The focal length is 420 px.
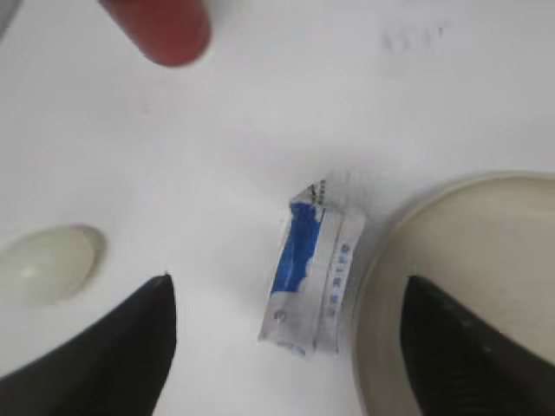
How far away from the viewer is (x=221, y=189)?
268 mm

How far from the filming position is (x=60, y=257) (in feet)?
0.864

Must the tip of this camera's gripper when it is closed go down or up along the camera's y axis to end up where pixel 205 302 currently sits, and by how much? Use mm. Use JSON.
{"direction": "down", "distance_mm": 33}

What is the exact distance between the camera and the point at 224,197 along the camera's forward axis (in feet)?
0.875

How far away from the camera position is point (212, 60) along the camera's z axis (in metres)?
0.288

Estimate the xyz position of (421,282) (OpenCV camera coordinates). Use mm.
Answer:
(37, 23, 112)

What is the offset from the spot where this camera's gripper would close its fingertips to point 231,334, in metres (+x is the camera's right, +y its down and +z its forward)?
(-0.032, 0.051, 0.136)

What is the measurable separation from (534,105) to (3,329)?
36.5 centimetres

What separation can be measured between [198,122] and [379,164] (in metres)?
0.121

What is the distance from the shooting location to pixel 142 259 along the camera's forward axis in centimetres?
26.3

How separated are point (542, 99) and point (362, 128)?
12.1 cm

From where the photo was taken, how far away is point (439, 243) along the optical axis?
26.8 centimetres

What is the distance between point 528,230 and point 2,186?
333 mm

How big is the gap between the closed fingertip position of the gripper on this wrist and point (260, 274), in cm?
14.2

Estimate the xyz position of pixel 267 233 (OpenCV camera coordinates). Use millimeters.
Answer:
(-8, 23, 264)

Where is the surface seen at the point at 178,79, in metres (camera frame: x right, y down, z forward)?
(-0.068, -0.078, 0.284)

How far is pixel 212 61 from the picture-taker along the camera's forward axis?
0.288m

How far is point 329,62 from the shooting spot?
0.946 feet

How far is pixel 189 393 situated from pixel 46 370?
200 mm

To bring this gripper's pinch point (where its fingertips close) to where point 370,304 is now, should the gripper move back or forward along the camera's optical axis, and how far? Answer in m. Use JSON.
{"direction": "forward", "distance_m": 0.140}

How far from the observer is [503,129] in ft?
0.922

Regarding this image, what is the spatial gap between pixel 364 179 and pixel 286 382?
0.437ft
